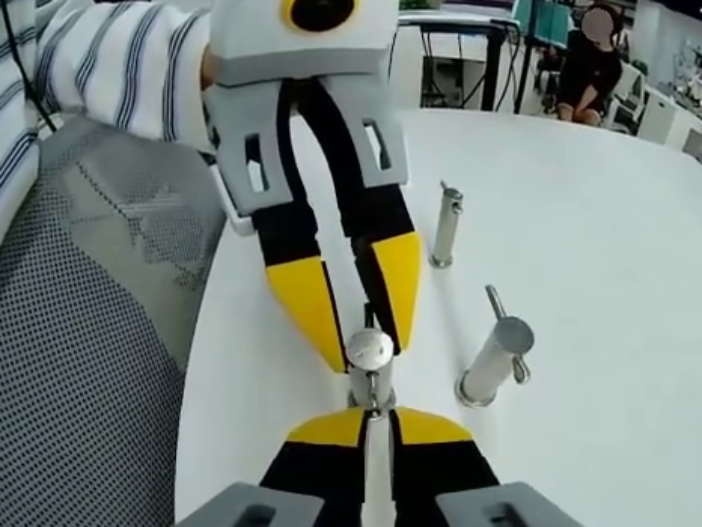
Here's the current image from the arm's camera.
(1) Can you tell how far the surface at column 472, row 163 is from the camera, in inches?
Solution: 13.7
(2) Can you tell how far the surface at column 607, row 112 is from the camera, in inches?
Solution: 59.3
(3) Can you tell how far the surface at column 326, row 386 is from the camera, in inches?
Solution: 6.9
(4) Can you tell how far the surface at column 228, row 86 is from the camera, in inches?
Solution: 4.4
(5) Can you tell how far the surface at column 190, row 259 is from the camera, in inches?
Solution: 10.1
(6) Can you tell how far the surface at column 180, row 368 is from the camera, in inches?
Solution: 8.4
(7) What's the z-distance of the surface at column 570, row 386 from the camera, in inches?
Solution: 6.2
